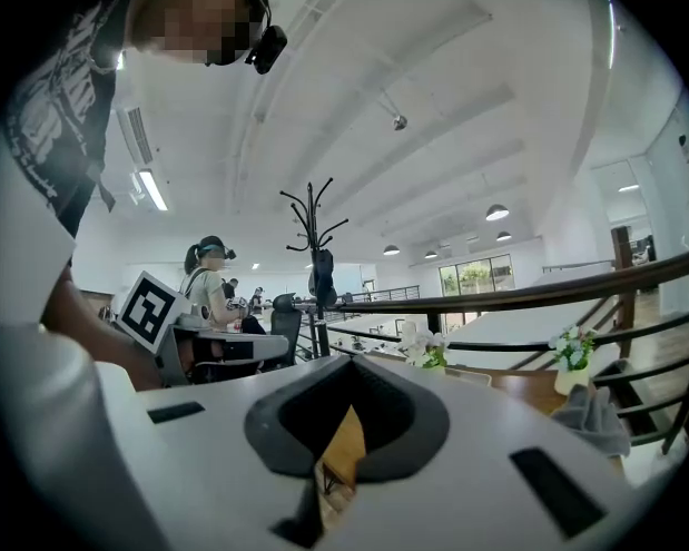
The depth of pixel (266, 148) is 2327 millimetres.
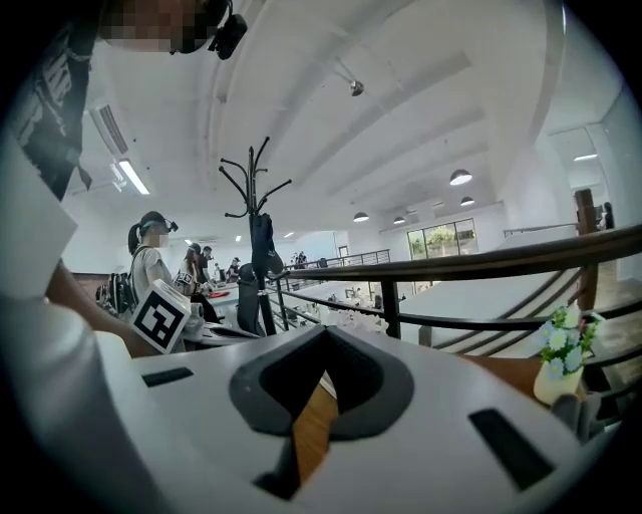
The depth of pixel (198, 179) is 2840 millimetres.
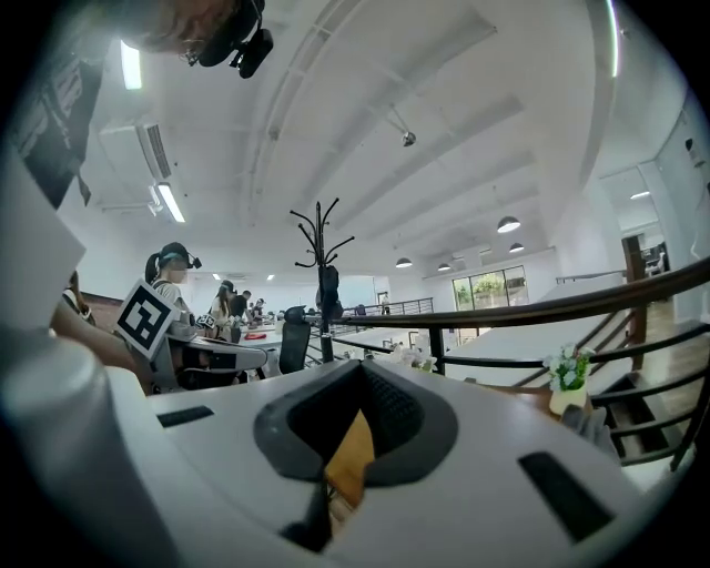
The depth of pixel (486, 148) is 2168 millimetres.
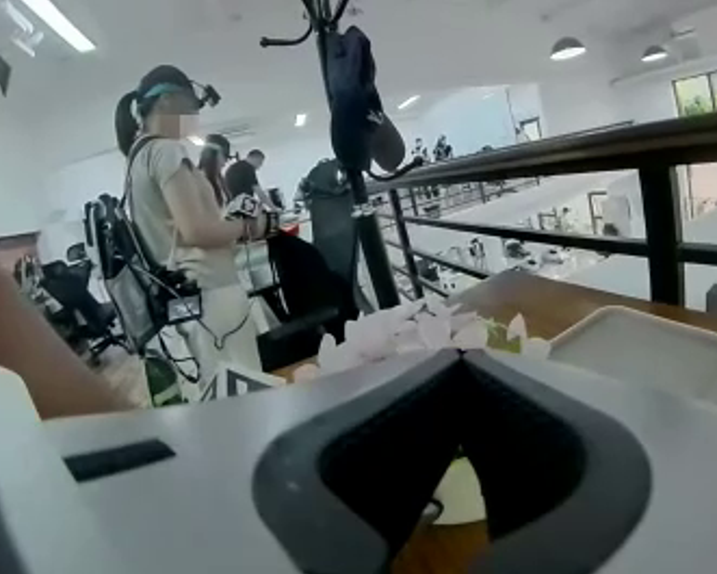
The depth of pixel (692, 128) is 273 millimetres.
